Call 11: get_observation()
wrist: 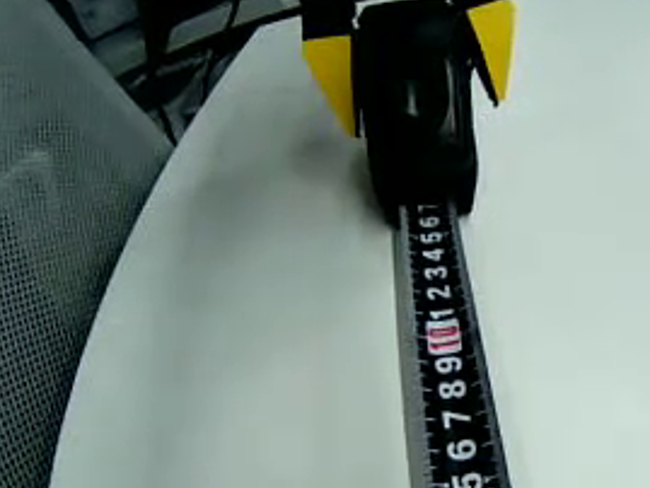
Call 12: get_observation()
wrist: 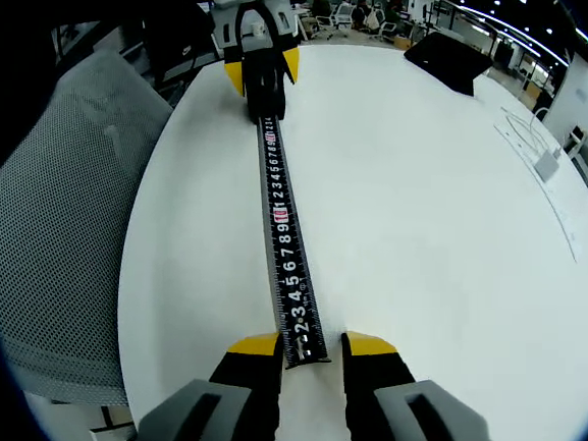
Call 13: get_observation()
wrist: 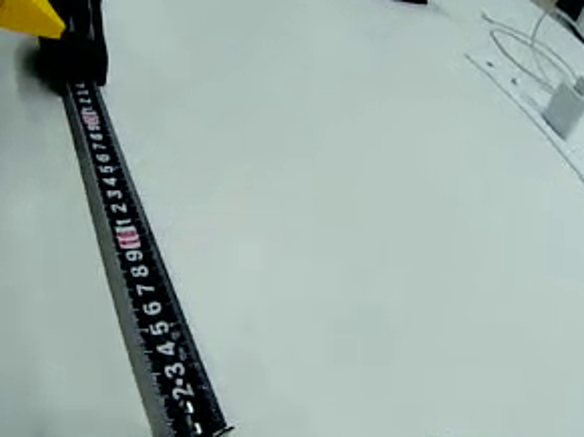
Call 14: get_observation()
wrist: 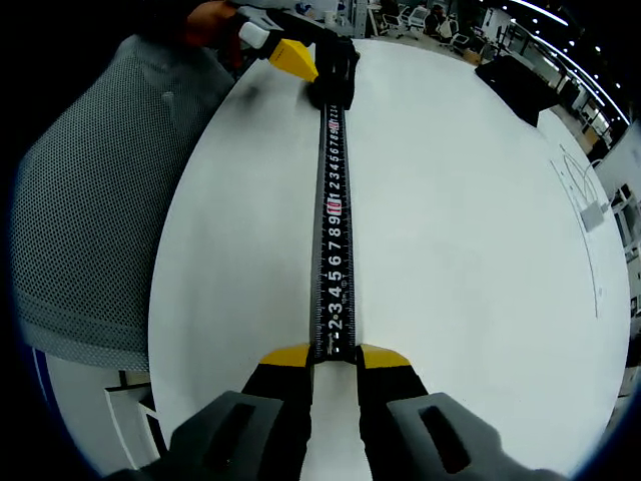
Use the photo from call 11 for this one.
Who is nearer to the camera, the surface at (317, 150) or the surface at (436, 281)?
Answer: the surface at (436, 281)
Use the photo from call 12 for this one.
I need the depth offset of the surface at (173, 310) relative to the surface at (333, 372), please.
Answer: 28 mm
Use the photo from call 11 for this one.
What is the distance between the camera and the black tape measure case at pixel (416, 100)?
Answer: 187 mm
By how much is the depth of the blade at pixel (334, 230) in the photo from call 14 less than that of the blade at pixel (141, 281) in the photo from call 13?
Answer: 32 mm
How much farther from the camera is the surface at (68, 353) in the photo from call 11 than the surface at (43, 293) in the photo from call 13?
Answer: 73 mm
